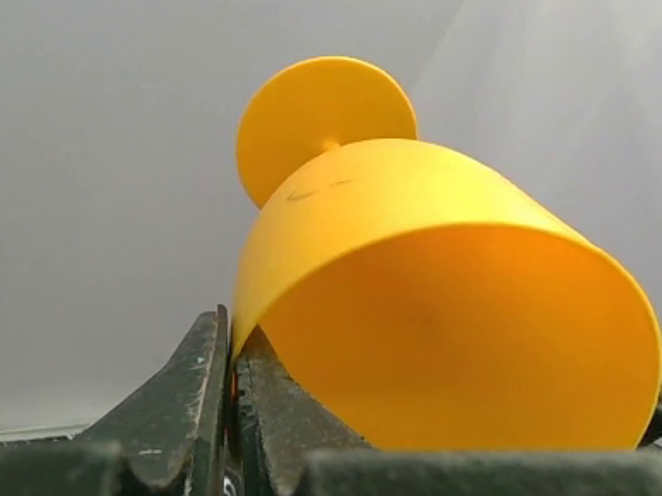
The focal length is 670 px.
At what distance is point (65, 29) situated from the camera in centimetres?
59.7

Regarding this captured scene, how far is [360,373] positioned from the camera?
182 mm

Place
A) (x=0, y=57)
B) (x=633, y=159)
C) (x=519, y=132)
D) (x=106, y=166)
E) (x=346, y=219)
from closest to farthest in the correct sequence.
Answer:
(x=346, y=219)
(x=0, y=57)
(x=106, y=166)
(x=633, y=159)
(x=519, y=132)

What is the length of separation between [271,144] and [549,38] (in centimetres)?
65.6

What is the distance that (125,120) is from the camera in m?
0.691

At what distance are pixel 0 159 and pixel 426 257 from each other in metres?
0.558

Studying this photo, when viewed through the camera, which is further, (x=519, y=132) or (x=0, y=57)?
(x=519, y=132)

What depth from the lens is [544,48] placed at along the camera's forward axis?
826mm

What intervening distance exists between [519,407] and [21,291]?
667mm

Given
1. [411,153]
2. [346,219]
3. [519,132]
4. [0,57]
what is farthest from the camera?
[519,132]

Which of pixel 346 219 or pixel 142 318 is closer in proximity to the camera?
pixel 346 219

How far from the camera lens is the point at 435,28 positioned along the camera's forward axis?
0.948 m

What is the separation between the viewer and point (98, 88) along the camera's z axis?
2.133ft

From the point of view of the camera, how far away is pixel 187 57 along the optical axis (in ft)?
2.313

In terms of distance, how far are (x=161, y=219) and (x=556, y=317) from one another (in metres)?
0.689

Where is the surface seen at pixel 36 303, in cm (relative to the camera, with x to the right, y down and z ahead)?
(-33.6, 6.4, 72.9)

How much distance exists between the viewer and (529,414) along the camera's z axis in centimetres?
16.2

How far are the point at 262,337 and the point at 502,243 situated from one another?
0.232 ft

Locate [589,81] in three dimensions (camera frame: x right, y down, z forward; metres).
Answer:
(0.285, -0.186, 0.790)

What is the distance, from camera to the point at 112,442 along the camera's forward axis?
77 millimetres

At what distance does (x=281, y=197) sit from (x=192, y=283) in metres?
0.760

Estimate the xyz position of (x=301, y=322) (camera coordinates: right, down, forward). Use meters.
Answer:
(-0.008, 0.020, 0.183)

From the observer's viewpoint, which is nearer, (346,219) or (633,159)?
(346,219)
